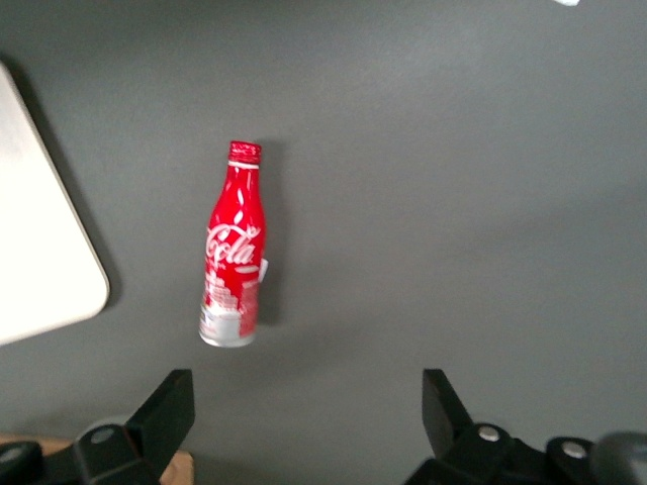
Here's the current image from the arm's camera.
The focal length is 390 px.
Measured in 3D, the distance from pixel (43, 66) to pixel (629, 465) is 0.468 m.
The direct distance between pixel (127, 203) and the bottle at pixel (234, 245) works out to 0.129 m.
The photo places the bottle at pixel (234, 245) at a depth of 0.336 m.
Of pixel (127, 203) and pixel (47, 433), the more remote from the camera is pixel (47, 433).
A string stretched from pixel (47, 433) to pixel (408, 267) would measure 0.450 m.
Straight-line distance, pixel (340, 408) to pixel (156, 347): 0.210 m.
The estimated depth of pixel (340, 408) from the camera is 0.428 m.
The depth at pixel (156, 347) is 0.414 m.
